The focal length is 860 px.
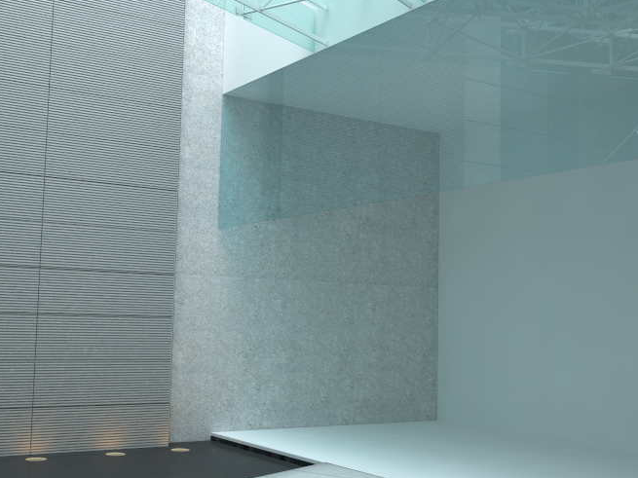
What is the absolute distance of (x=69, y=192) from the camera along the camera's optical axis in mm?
5902

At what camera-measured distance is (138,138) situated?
6218 millimetres

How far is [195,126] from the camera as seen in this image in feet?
22.0

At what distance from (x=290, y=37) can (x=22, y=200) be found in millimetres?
2083

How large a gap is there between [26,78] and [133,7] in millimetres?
988

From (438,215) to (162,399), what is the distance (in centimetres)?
323

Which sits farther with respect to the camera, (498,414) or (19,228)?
(498,414)

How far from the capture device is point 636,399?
620 centimetres

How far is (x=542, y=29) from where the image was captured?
4.13m

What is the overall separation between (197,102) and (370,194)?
2.16 meters

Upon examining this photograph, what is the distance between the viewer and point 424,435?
6.76 m

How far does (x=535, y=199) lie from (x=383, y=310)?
1.61 m

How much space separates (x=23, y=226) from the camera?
5.72 meters

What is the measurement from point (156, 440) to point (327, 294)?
1953 millimetres

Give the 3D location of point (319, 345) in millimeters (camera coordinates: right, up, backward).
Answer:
(7, -887, -7212)

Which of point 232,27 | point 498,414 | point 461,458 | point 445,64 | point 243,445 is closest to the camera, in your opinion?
point 445,64

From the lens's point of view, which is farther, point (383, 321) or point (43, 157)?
point (383, 321)

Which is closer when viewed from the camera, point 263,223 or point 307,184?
point 307,184

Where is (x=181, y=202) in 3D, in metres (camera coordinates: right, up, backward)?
(-1.05, 0.28, -6.59)

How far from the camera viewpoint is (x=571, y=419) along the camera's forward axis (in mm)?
6652

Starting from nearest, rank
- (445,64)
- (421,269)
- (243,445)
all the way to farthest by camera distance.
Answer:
(445,64) < (243,445) < (421,269)

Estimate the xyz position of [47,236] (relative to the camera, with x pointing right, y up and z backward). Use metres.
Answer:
(-1.85, 0.02, -5.80)

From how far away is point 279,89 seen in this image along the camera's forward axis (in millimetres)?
6125
